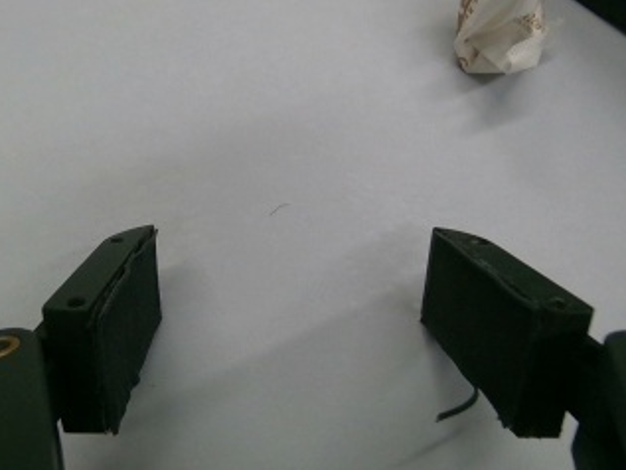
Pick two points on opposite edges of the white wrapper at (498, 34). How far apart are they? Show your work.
Actual size ≈ 2.5 cm
Opposite edges: (459, 34), (546, 34)
Size in pixels = 546 − 459 = 87 px
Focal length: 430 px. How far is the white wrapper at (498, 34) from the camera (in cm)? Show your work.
Depth = focal length × actual size ÷ size in pixels = 430 × 2.5 ÷ 87 = 12.4 cm
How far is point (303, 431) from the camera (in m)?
0.094
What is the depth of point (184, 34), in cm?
15.1
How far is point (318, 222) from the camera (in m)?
0.118
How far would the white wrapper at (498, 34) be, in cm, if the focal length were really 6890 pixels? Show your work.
Depth = focal length × actual size ÷ size in pixels = 6890 × 2.5 ÷ 87 = 198.0 cm
